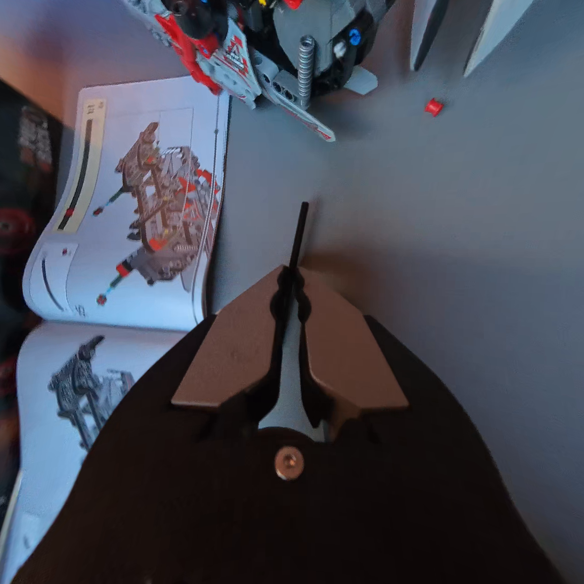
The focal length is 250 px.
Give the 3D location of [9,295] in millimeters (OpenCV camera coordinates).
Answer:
(-188, 3, 163)

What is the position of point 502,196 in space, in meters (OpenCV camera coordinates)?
(0.124, -0.056, 0.145)

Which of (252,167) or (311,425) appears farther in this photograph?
(252,167)

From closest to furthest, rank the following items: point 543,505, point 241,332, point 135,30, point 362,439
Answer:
point 362,439 < point 241,332 < point 543,505 < point 135,30

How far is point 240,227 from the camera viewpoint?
168mm

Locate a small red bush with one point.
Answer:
(433, 107)

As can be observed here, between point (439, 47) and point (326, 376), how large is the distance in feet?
0.718

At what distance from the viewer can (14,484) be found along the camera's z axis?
168mm

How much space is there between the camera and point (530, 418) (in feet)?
0.433

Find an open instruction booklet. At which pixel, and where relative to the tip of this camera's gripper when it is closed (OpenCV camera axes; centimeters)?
[132, 205], offset (-11.5, -4.7, 2.5)

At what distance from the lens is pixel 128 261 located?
0.162 meters

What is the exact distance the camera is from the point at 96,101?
19.6 centimetres

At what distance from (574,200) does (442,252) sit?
75 millimetres

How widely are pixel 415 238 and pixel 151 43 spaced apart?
252 millimetres

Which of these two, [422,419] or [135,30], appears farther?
[135,30]

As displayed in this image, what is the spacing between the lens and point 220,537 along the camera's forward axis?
0.134 ft

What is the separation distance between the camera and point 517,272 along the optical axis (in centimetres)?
14.0

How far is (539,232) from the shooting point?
0.459ft

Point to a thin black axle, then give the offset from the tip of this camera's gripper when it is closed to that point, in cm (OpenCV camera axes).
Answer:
(298, 237), offset (0.5, -1.9, 0.1)

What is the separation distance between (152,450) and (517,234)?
0.196 m
